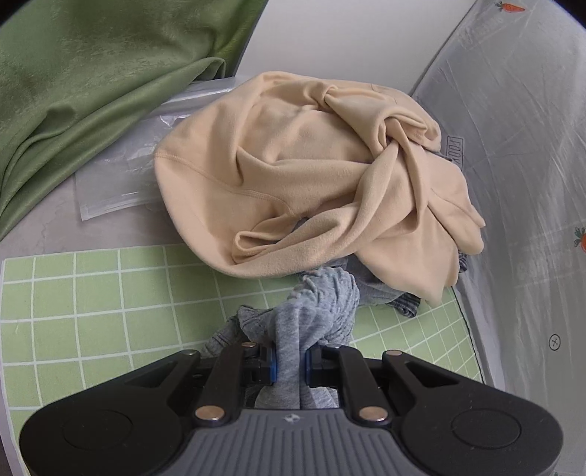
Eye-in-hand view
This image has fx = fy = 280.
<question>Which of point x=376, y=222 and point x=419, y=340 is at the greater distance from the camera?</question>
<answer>point x=419, y=340</answer>
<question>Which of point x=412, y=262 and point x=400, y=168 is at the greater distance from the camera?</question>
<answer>point x=412, y=262</answer>
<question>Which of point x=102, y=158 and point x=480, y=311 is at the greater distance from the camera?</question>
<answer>point x=480, y=311</answer>
